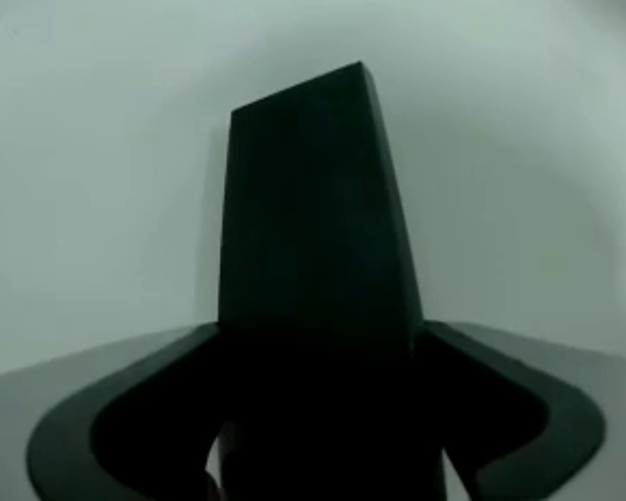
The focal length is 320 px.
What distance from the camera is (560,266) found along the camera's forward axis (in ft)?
0.436

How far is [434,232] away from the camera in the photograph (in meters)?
0.135

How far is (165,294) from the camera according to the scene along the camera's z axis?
12.0cm

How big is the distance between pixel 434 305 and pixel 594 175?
13.3cm

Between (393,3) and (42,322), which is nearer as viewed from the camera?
(42,322)

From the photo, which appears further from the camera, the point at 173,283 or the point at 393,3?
the point at 393,3

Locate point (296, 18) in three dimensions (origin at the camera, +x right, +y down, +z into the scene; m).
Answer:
(-0.012, -0.143, 0.169)

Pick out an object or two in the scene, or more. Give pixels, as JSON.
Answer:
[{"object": "glasses case", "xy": [311, 208]}]

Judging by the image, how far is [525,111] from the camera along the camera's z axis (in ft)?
0.525

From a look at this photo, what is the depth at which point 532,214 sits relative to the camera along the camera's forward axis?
0.140m

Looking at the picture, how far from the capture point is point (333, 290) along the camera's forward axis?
0.371 feet

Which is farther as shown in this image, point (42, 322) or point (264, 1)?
point (264, 1)

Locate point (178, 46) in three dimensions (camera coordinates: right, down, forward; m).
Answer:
(-0.080, -0.113, 0.155)

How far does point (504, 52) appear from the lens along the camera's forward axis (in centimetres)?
17.6

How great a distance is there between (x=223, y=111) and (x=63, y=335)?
11.9 centimetres

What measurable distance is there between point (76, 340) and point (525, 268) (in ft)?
0.609

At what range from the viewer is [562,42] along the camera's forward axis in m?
0.188

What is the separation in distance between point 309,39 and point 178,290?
0.152 metres
